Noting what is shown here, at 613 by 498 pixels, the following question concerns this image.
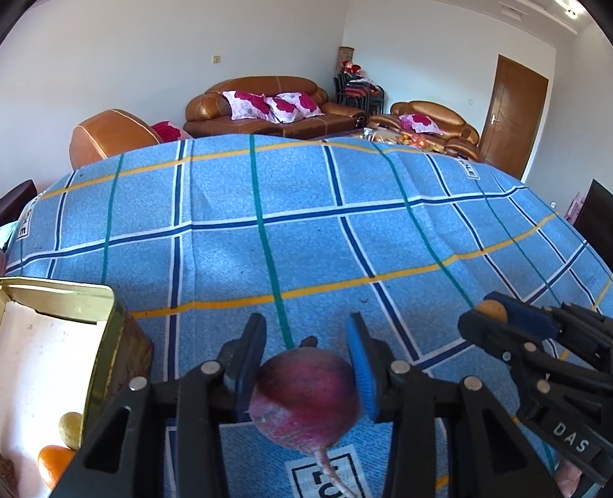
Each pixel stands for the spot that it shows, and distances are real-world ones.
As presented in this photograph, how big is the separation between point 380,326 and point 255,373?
0.102 m

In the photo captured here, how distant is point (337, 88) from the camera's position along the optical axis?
333.7 centimetres

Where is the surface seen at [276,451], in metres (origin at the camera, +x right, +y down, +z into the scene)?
(-0.015, 0.104, 0.096)

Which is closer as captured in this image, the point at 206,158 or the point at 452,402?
the point at 452,402

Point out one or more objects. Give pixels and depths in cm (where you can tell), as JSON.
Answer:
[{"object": "open gold tin", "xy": [103, 346], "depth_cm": 8.0}, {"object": "blue checked cloth", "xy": [313, 224], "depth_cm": 22.6}, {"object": "round purple-red radish", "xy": [305, 403], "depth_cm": 8.2}, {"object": "yellowish fruit", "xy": [71, 427]}]

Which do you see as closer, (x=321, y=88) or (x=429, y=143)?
(x=429, y=143)

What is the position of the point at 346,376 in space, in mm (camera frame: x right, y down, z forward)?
(16, 52, 92)

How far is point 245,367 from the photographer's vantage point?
0.255 feet

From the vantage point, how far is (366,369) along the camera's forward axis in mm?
81

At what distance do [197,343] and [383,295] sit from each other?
139mm

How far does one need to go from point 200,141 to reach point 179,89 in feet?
7.984

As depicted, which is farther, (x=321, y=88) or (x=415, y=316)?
(x=321, y=88)

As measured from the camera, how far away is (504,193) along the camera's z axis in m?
0.305

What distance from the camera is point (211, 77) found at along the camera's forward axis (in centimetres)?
203.2

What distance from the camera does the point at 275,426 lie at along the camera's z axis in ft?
0.258

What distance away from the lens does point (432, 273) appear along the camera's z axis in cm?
20.5

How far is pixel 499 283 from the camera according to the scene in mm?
201

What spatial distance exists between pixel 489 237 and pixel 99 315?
0.392 m
